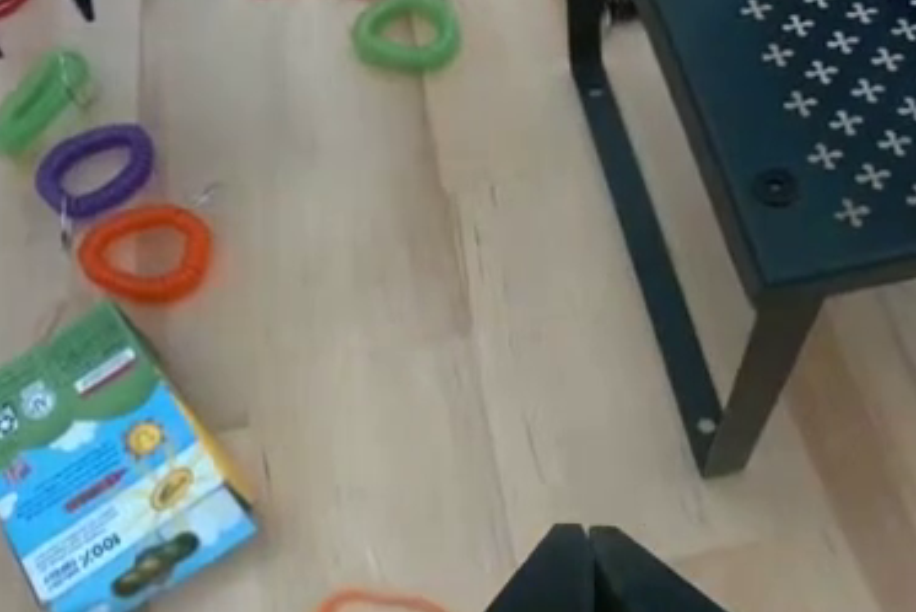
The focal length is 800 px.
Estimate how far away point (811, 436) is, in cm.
29.2
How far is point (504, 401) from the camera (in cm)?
30.7
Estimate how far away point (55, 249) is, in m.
0.354
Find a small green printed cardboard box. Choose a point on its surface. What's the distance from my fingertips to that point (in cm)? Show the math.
Where the fingertips would meet: pixel (598, 556), depth ≈ 10.9 cm
Small green printed cardboard box: pixel (121, 502), depth ≈ 27.5 cm
Ahead = object depth − fingertip depth = 27.5 − 10.9 = 16.6 cm
Right of the fingertips ≈ -14.9 cm
Down from the fingertips ≈ 1.0 cm
Total distance = √(ahead² + right² + down²) = √(16.6² + (-14.9)² + 1.0²) = 22.3 cm
